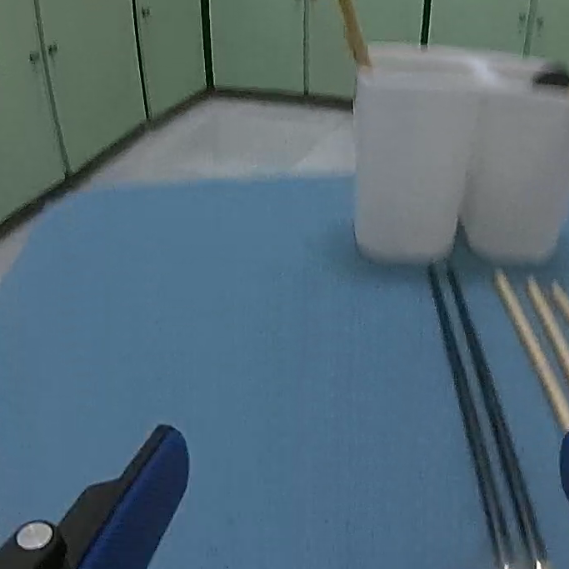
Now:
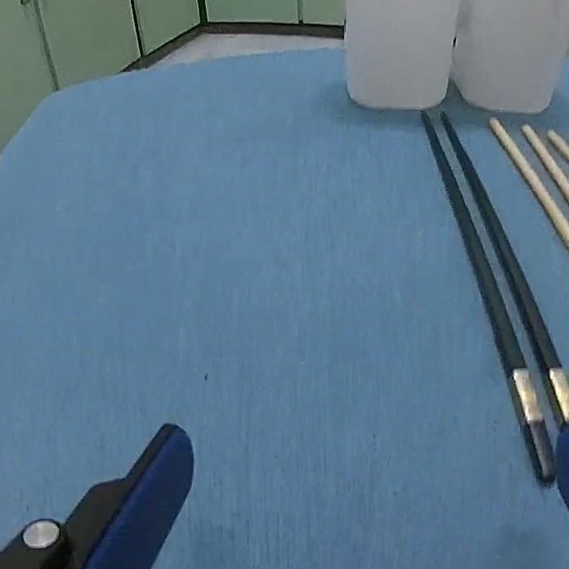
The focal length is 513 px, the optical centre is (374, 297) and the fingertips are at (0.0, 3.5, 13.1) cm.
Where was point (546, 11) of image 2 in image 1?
[556, 163]
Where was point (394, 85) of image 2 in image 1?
[402, 238]
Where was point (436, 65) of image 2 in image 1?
[444, 219]
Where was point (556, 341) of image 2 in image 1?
[543, 530]
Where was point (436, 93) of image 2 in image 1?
[443, 244]
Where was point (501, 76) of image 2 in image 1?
[509, 224]
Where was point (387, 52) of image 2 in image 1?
[397, 207]
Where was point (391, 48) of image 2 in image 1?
[401, 203]
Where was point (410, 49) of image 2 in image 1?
[419, 206]
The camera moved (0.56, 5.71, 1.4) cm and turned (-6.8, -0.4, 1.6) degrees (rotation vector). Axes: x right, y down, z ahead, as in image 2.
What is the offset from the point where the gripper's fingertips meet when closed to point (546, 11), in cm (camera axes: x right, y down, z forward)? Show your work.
In image 1: (556, 163)
Lens distortion: too large to triangulate
Depth: about 26.4 cm
Right of the camera: about 10.4 cm
Down from the camera: about -17.4 cm
Offset = (right, down, depth) - fingertips = (10.4, -17.4, 26.4) - (0.0, 3.5, 13.1) = (10.4, -20.9, 13.3) cm
Between the fingers? no
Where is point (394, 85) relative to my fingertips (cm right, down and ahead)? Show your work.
In image 1: (402, 238)
Lens distortion: too large to triangulate
Depth: about 30.2 cm
Right of the camera: about 1.3 cm
Down from the camera: about -13.3 cm
Offset = (right, down, depth) - fingertips = (1.3, -13.3, 30.2) - (0.0, 3.5, 13.1) = (1.3, -16.8, 17.1) cm
Between the fingers? no
